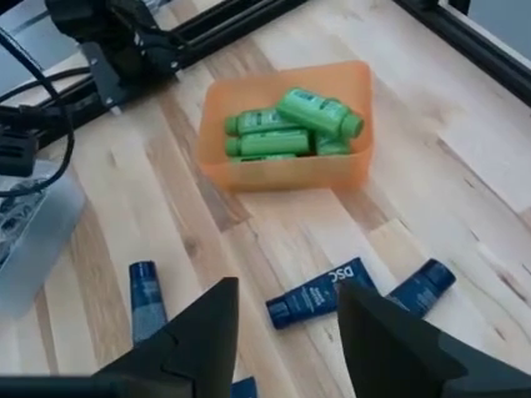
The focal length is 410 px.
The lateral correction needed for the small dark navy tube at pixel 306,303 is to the right.
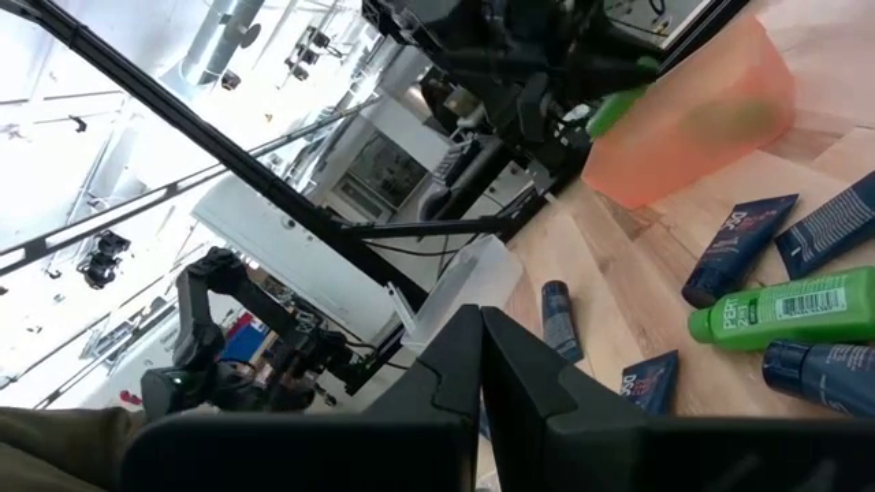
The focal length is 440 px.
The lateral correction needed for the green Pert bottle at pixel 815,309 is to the right.
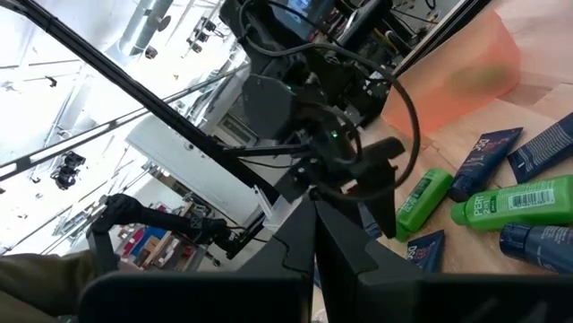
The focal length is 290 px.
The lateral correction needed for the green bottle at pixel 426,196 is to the right.
